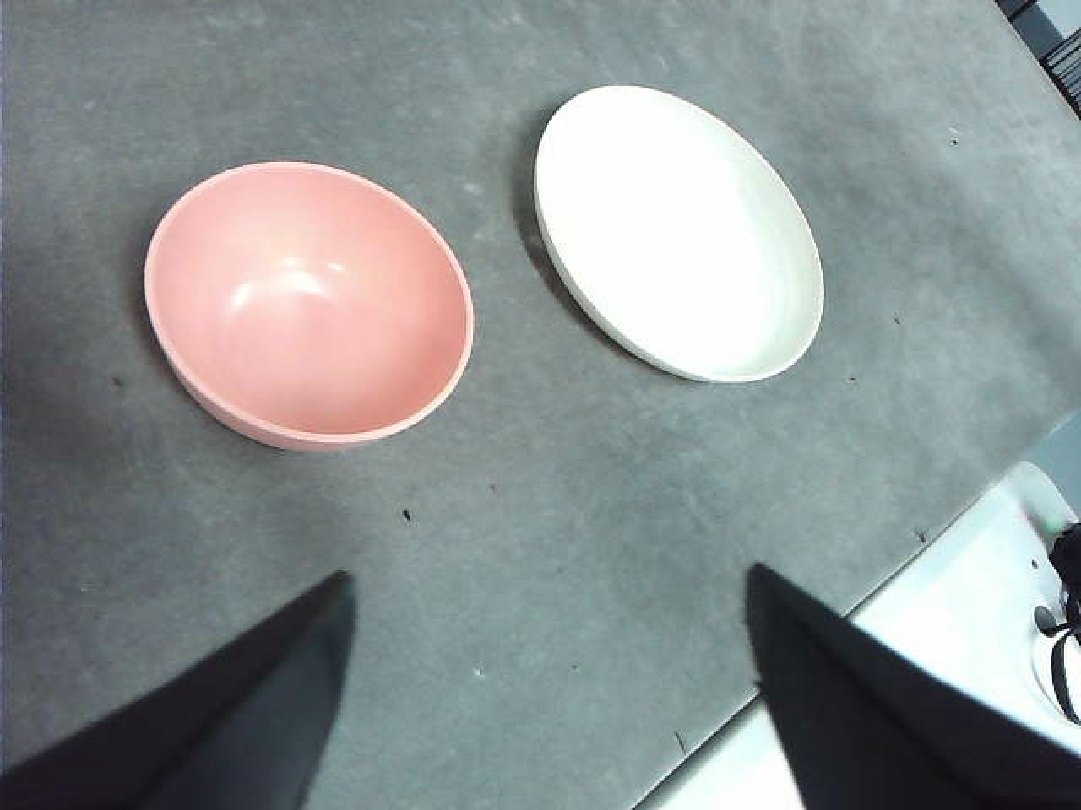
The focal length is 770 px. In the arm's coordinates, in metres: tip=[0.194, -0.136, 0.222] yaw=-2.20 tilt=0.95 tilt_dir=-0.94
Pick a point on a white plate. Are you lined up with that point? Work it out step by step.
White plate: pixel (678, 235)
Where the gripper would land if lowered vertically: (341, 742)
Gap right in the picture ≈ 0.164 m
Gap up in the picture ≈ 0.293 m
Picture right, in the arm's axes = (cos(yaw), sin(yaw)) = (cos(-2.20), sin(-2.20)) = (-0.589, -0.808)
Picture up, in the arm's axes = (-sin(yaw), cos(yaw)) = (0.808, -0.589)
Move = gap right · picture right + gap up · picture up = 0.164 · (-0.589, -0.808) + 0.293 · (0.808, -0.589) = (0.140, -0.305) m
Goal = tip + move = (0.194, -0.136) + (0.140, -0.305) = (0.334, -0.441) m
Distance to move = √(0.140² + (-0.305)²) = 0.336 m
Lined up (within 0.02 m)? 0.336 ≥ 0.02, so no
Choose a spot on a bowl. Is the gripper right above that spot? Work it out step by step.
Bowl: pixel (309, 304)
Where the gripper would land if lowered vertically: (341, 742)
Gap right in the picture ≈ -0.041 m
Gap up in the picture ≈ 0.173 m
Picture right, in the arm's axes = (cos(yaw), sin(yaw)) = (cos(-2.20), sin(-2.20)) = (-0.589, -0.808)
Picture up, in the arm's axes = (-sin(yaw), cos(yaw)) = (0.808, -0.589)
Move = gap right · picture right + gap up · picture up = -0.041 · (-0.589, -0.808) + 0.173 · (0.808, -0.589) = (0.164, -0.069) m
Goal = tip + move = (0.194, -0.136) + (0.164, -0.069) = (0.358, -0.205) m
Distance to move = √(0.164² + (-0.069)²) = 0.178 m
Lined up (within 0.02 m)? 0.178 ≥ 0.02, so no
